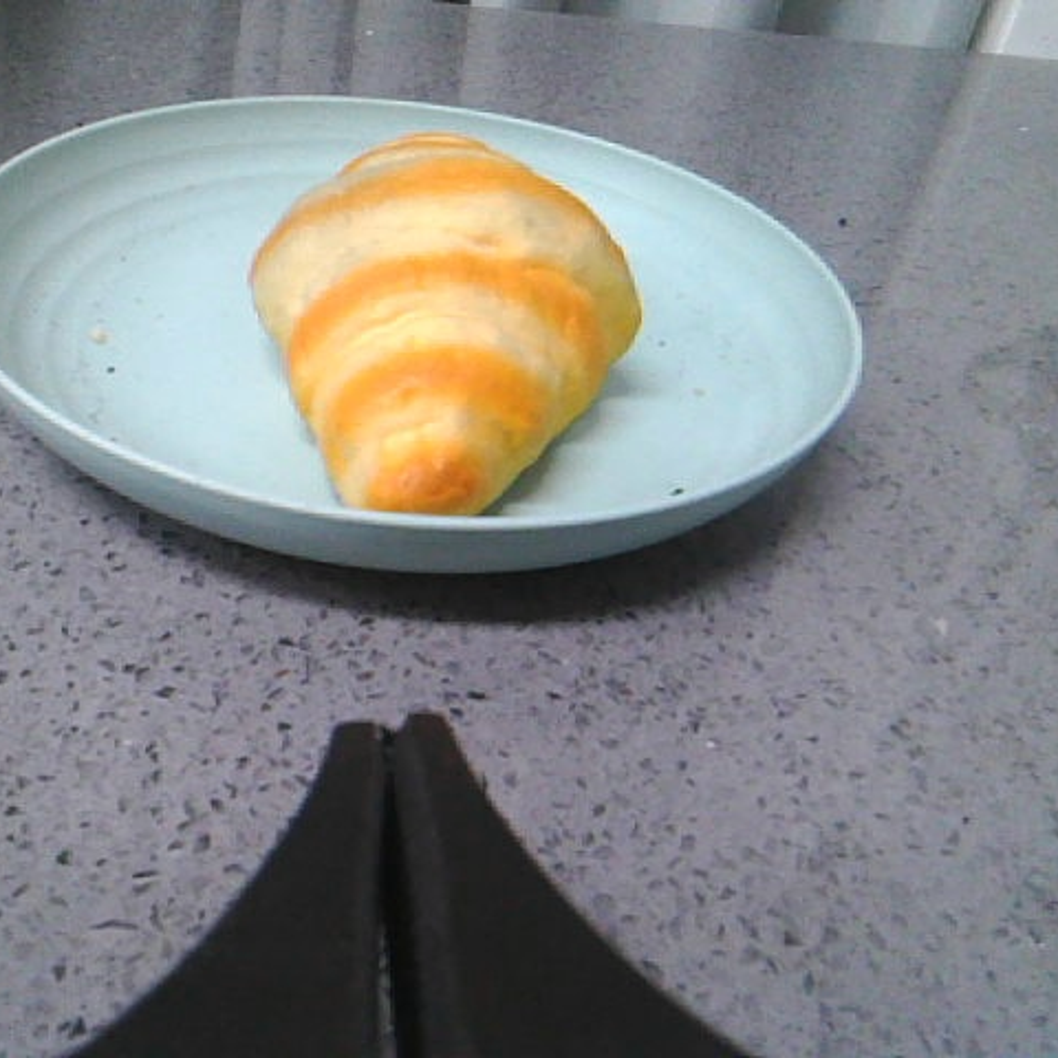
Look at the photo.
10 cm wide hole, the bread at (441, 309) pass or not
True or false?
true
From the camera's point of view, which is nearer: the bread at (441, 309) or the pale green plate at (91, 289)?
the bread
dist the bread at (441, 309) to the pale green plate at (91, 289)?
4.2 in
